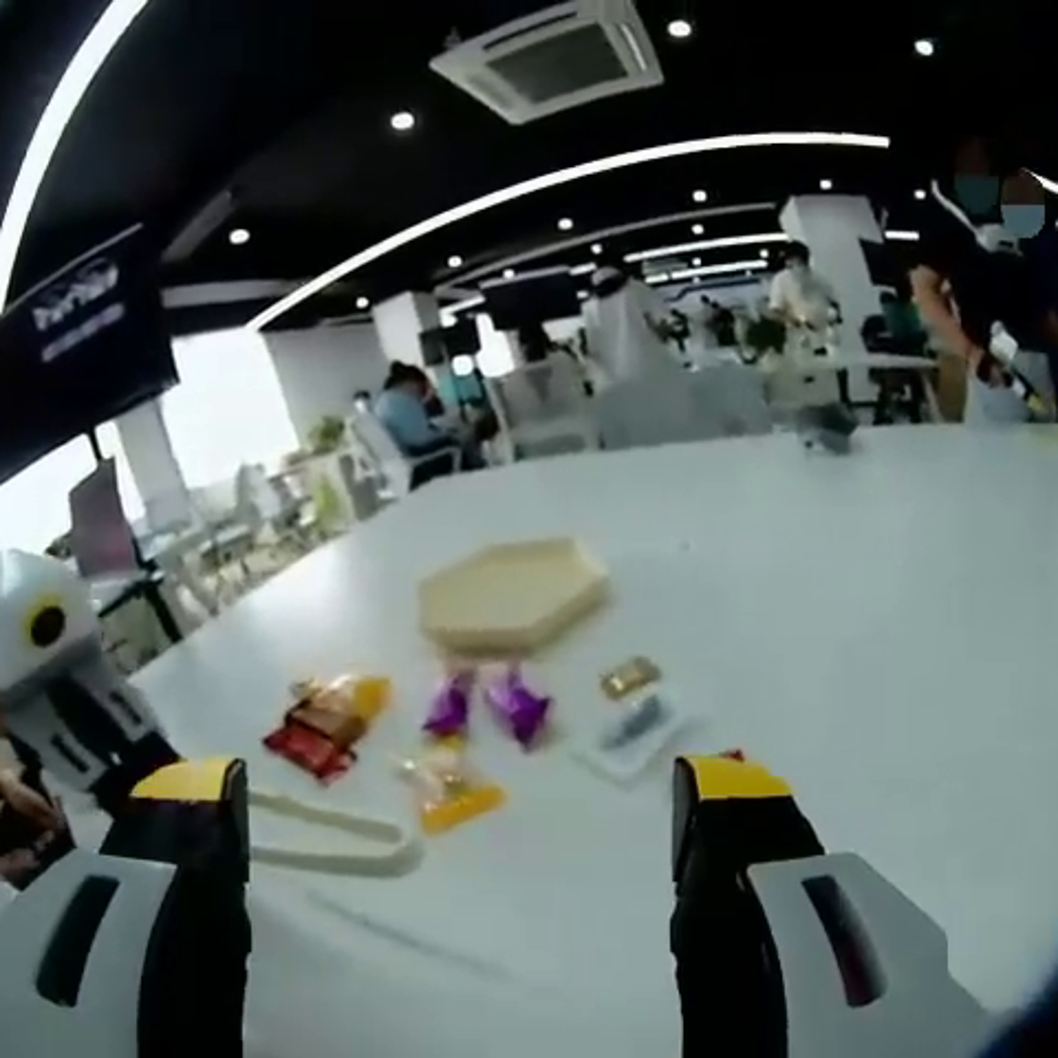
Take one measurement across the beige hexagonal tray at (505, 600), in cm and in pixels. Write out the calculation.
Physical span ≈ 19.8 cm
Opposite edges: (419, 610), (607, 589)
Apparent span = √((607 - 419)² + (610 - 589)²) = 189 px
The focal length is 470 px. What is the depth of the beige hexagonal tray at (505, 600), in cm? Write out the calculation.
Distance from the camera = focal length × physical span / apparent span = 470 × 19.8 / 189 = 49.2 cm
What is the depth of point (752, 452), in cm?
78.0
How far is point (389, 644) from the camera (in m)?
0.492
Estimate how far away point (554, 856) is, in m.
0.209
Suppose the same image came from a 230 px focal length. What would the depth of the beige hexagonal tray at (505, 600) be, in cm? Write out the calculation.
Distance from the camera = focal length × physical span / apparent span = 230 × 19.8 / 189 = 24.1 cm
